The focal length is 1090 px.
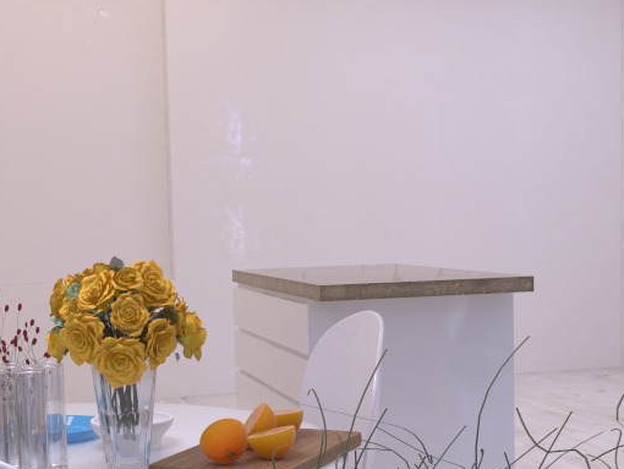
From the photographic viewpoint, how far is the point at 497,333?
10.8 ft

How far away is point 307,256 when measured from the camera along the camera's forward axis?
21.6ft

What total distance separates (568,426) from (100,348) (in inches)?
159

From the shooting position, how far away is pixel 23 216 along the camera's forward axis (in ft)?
20.5

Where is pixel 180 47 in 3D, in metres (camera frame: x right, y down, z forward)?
(-0.76, -1.08, 6.34)

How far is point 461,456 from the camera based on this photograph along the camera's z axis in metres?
3.28

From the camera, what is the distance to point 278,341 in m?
3.48

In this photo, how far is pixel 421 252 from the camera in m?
6.77

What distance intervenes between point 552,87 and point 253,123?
6.45ft

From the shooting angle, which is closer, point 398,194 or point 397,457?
point 397,457

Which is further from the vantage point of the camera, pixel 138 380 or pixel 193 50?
pixel 193 50

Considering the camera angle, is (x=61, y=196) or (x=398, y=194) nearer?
(x=61, y=196)

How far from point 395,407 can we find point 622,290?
14.3 feet

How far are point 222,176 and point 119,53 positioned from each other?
0.93 metres

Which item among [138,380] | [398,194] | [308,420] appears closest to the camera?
[138,380]

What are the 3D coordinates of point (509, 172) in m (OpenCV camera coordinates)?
(1.25, -0.39, 6.94)

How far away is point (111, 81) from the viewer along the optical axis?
637 cm

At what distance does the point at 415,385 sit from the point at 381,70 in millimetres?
3750

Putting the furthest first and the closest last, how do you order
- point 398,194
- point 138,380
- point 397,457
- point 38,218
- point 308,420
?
point 398,194 → point 38,218 → point 397,457 → point 308,420 → point 138,380

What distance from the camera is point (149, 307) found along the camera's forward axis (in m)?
1.65

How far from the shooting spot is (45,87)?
6.27m

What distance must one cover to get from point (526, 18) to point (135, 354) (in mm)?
5837

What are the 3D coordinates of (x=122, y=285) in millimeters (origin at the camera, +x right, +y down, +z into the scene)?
(-276, 75, 1574)
